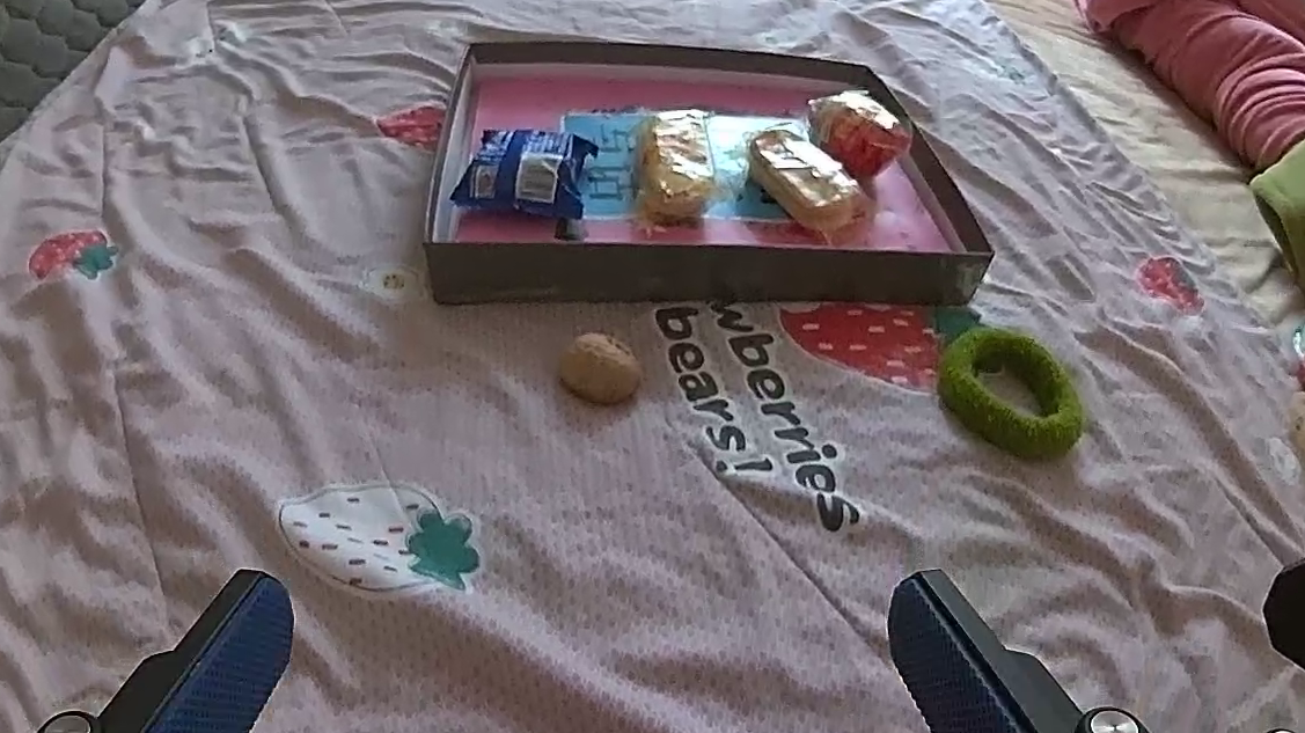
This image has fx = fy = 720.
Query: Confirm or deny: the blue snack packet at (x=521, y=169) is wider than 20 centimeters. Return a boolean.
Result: False
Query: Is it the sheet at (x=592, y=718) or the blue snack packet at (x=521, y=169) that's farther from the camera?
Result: blue snack packet
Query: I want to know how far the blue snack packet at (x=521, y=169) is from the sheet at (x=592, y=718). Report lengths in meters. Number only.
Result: 0.278
